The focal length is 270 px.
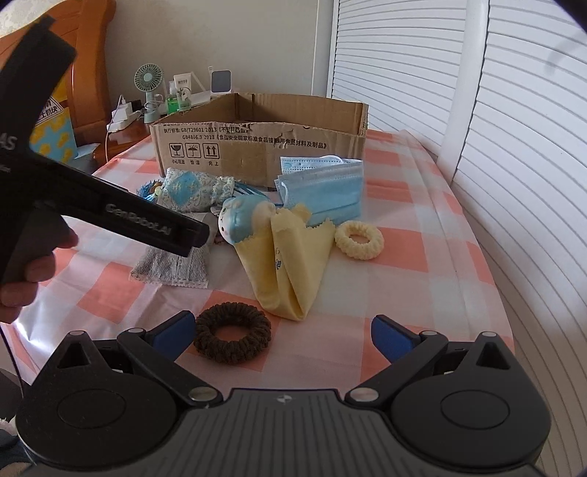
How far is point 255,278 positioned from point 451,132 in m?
0.412

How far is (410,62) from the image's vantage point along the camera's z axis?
1.499 feet

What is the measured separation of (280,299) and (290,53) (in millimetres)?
1067

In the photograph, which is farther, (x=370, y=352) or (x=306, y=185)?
(x=306, y=185)

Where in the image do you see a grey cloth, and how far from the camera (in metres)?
(172, 266), 0.202 metres

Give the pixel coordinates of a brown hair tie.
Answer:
(232, 337)

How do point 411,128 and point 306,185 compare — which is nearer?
point 306,185

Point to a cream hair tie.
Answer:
(359, 240)

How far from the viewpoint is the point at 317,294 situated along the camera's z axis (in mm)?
194

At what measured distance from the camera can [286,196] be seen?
22.9 cm

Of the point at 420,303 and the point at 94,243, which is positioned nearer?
the point at 420,303

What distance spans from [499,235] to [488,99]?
0.666 ft

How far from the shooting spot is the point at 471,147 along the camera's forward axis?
33.2 cm

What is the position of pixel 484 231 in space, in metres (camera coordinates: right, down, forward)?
(0.309, -0.031, 0.335)

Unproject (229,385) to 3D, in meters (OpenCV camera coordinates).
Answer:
(-0.031, 0.077, 0.141)

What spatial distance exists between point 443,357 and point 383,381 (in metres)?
0.031

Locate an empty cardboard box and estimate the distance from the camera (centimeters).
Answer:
(257, 146), 27.0 centimeters

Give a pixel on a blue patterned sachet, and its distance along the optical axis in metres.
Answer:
(190, 188), 0.243 metres

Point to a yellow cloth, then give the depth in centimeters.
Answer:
(293,264), 17.8 centimeters

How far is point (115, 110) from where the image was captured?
0.696 metres

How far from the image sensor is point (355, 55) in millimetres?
693

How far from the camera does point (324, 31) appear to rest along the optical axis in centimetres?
80.2

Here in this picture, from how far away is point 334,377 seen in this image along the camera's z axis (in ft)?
0.476
